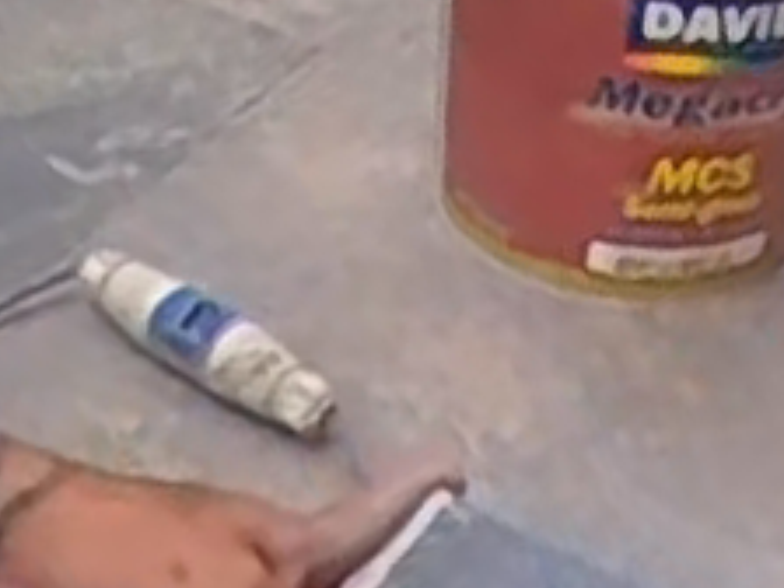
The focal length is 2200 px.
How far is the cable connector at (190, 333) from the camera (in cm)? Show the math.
Edge pixels: (80, 263), (330, 419)
Real size ~ 18.1 cm
Size in pixels = sqrt((330 - 80)**2 + (419 - 263)**2) = 295 px
Distance from the camera = focal length * real size / size in pixels = 2200 * 18.1 / 295 = 135.0 cm
